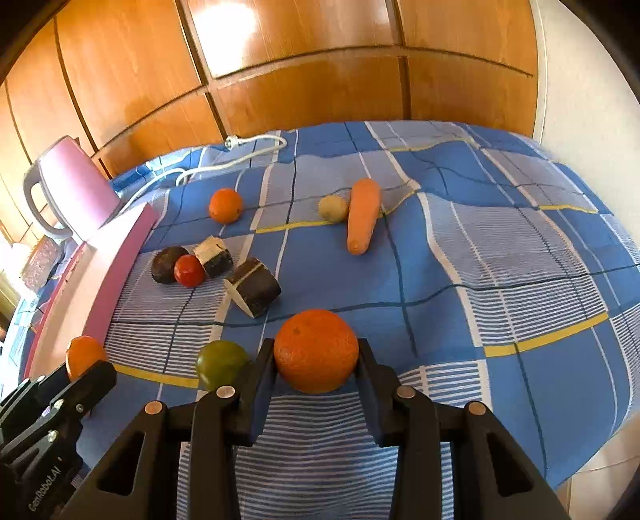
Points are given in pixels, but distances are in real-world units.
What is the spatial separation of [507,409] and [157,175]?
2.221 feet

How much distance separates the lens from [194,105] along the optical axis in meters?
0.374

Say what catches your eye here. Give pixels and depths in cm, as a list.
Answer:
- blue checked cloth [500,260]: 15.6 cm

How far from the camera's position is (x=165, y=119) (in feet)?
1.257

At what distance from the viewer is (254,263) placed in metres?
0.156

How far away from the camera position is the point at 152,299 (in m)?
0.198

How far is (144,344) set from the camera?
164 mm

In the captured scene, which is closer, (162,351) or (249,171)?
(162,351)

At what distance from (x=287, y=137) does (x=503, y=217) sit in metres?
0.368

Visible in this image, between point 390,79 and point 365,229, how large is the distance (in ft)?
1.314

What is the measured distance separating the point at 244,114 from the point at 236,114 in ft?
0.057

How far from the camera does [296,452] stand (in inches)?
3.88

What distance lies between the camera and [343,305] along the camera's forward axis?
156 millimetres

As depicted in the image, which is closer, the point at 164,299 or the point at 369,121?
the point at 164,299

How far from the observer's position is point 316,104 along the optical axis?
15.56 inches

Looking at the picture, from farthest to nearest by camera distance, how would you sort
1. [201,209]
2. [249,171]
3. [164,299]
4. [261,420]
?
[249,171], [201,209], [164,299], [261,420]

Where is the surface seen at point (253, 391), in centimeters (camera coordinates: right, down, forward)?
(-2.1, 3.9, 7.7)

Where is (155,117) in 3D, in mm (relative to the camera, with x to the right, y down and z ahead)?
(-357, -364, 372)
